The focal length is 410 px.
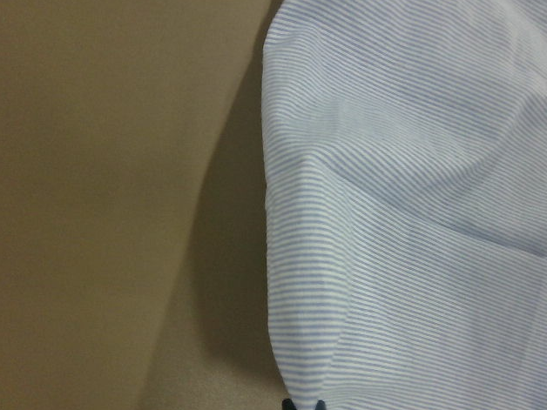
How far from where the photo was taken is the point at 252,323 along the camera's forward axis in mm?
211

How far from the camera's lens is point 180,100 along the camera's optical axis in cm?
19.4

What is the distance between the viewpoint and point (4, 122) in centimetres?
17.2

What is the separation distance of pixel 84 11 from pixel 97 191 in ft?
0.26

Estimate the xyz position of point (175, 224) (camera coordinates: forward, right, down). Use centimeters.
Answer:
(19.7, -4.8, 0.9)

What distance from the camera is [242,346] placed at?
20.9 centimetres

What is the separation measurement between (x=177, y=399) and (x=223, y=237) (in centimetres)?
8.3

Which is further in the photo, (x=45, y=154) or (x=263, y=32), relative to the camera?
(x=263, y=32)

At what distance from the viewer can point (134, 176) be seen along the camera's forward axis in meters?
0.19

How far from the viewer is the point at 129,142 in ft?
0.62

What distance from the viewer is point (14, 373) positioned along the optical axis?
177mm

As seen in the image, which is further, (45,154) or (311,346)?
(45,154)

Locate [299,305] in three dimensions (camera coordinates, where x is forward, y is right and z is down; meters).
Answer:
(0.153, 0.010, 0.038)

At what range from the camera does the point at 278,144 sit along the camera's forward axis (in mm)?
182

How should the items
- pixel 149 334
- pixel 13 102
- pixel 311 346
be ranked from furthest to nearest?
pixel 149 334 → pixel 13 102 → pixel 311 346

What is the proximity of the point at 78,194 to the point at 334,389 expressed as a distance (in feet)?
0.46

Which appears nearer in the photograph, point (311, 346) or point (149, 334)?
point (311, 346)

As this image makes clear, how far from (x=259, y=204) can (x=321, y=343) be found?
3.26 inches

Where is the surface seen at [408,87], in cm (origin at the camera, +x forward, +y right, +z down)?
(21.6, 7.2, -6.3)

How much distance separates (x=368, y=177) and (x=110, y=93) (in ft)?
0.41

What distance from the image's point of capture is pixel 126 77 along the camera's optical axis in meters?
0.18

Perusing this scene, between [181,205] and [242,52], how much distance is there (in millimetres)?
81

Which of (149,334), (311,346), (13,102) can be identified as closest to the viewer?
(311,346)
